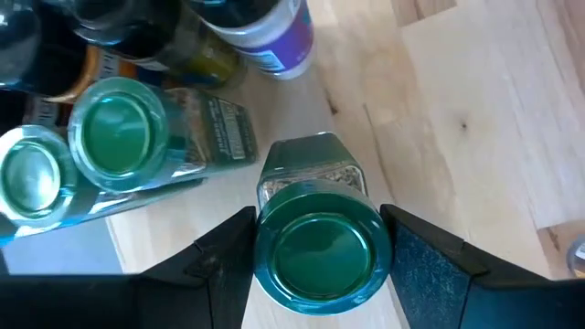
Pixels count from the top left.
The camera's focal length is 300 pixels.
1. If you pan a magnifier upward starting at the photo's bottom edge, which of the purple-labelled jar at x=272, y=41 or the green lid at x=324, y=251 does it pass over first?
A. the purple-labelled jar
B. the green lid
B
2. If you nudge a selection box from the purple-labelled jar at x=272, y=41 to the green-lidded jar at x=137, y=133 on this image using arrow keys, do you press right or left?
A. left
B. right
A
3. If this shot were displayed unmirrored, unlike a selfie preview, is the green lid on the left or right of the green-lidded jar at x=137, y=133?
A. right
B. left
A
